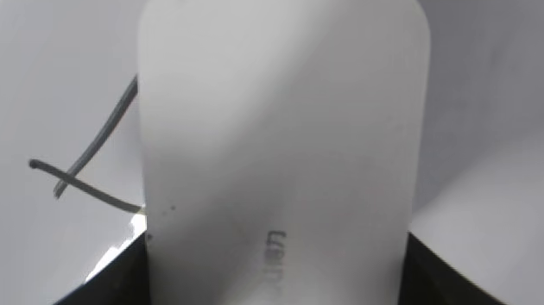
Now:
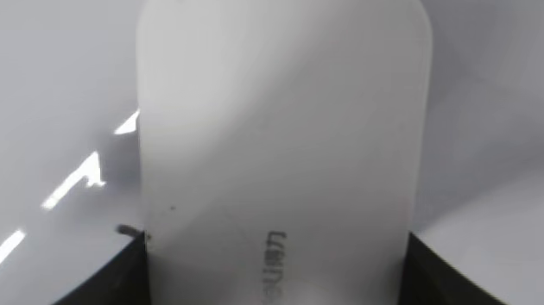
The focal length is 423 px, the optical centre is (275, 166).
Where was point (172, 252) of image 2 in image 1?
moved
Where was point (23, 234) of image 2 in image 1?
out of view
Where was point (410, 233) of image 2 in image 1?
on the gripper
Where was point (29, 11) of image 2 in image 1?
out of view
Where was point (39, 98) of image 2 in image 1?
out of view
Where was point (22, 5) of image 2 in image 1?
out of view
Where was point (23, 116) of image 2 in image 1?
out of view
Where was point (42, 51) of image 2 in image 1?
out of view
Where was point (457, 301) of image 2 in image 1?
on the gripper
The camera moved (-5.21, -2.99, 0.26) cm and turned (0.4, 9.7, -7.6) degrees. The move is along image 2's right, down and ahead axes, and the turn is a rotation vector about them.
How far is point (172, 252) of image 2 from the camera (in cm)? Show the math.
In image 1: it moved, so can't triangulate
Estimated depth ≈ 10.0 cm
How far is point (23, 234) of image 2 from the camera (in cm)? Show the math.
In image 1: out of view, so can't triangulate
Estimated depth ≈ 13.8 cm
